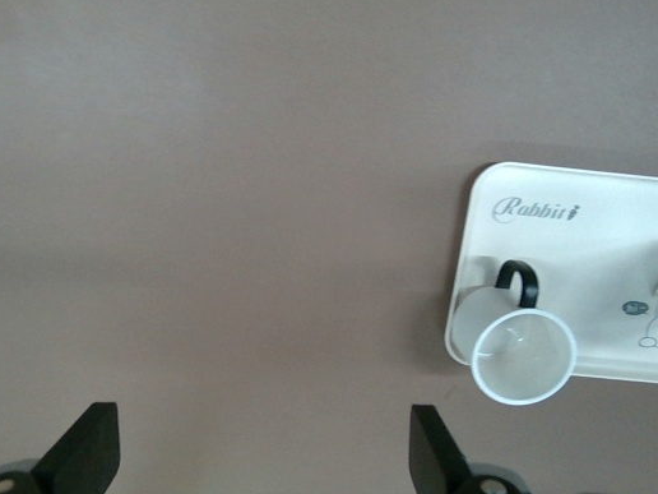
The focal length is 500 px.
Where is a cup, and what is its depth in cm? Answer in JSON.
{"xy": [518, 346], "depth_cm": 53.9}
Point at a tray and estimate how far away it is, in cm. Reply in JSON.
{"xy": [598, 235], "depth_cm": 51.3}
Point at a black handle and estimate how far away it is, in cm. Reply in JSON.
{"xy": [529, 289], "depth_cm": 44.8}
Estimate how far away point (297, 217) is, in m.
0.515
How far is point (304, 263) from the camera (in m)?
0.527
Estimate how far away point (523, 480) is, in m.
0.584
